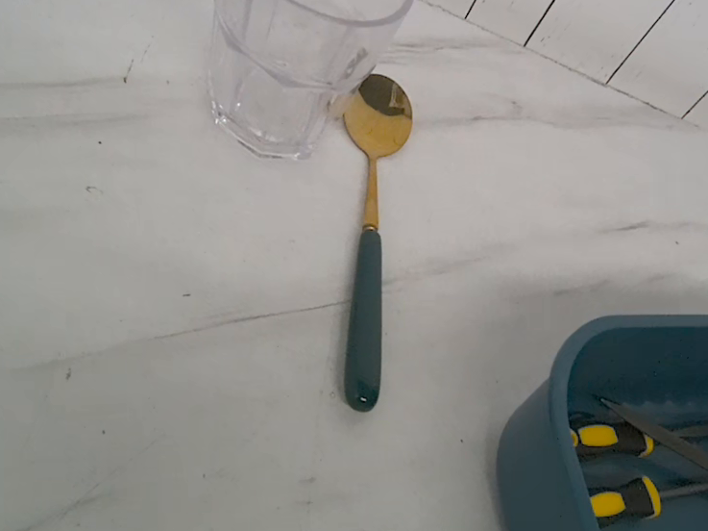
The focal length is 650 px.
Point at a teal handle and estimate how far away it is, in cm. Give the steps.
Pixel: (364, 313)
Edges: (360, 410), (371, 228)
Apparent size = √((371 - 360)² + (410 - 228)²) = 182 px
Physical size ≈ 8.4 cm
Depth = focal length × physical size / apparent size = 650 × 8.4 / 182 = 30.0 cm
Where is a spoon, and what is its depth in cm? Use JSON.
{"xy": [377, 116], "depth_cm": 34.3}
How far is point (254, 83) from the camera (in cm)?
27.8
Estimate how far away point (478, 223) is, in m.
0.355
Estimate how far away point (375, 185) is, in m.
0.330
